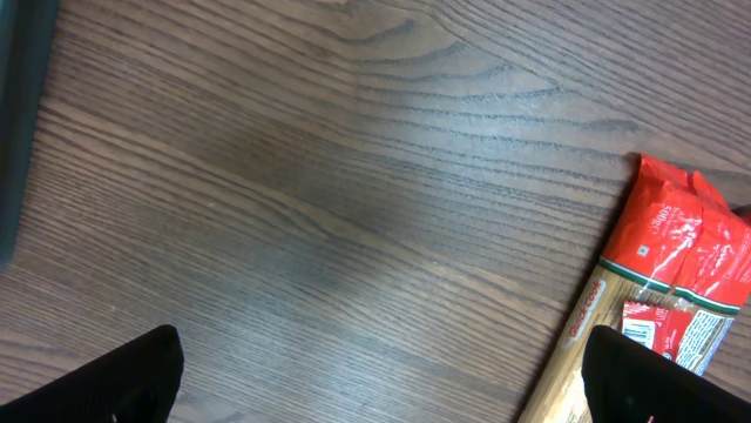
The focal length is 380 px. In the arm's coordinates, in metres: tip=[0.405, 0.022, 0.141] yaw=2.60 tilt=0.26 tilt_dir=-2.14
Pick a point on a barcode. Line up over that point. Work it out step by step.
Barcode: at (637, 328)
Where the gripper would land: (374, 221)
Offset right in the picture ≈ 0.150 m
Offset up in the picture ≈ -0.051 m
Picture right, in the arm's axes = (cos(yaw), sin(yaw)) = (cos(2.60), sin(2.60)) = (-0.857, 0.516)
Picture up, in the arm's axes = (-sin(yaw), cos(yaw)) = (-0.516, -0.857)
Move = offset right × picture right + offset up × picture up = 0.150 × (-0.857, 0.516) + (-0.051) × (-0.516, -0.857) = (-0.102, 0.121) m
Target = tip + move = (0.405, 0.022) + (-0.102, 0.121) = (0.303, 0.143) m
Length of the move = √((-0.102)² + 0.121²) = 0.158 m
Already lined up (within 0.02 m)? 0.158 ≥ 0.02, so no
